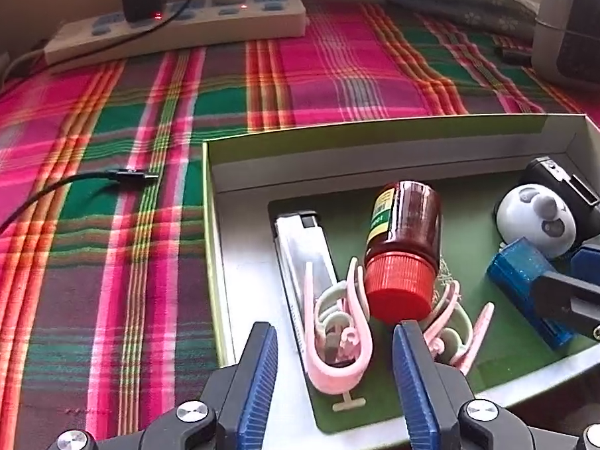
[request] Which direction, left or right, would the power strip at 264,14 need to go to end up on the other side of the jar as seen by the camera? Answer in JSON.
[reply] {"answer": "right"}
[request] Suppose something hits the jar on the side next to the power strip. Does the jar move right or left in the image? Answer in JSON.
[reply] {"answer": "right"}
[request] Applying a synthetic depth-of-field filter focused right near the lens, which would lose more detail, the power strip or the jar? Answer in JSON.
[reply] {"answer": "the power strip"}
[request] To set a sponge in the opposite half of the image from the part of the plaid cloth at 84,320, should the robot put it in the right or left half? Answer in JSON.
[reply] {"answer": "right"}
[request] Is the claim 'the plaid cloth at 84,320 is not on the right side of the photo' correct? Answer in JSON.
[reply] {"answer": "yes"}
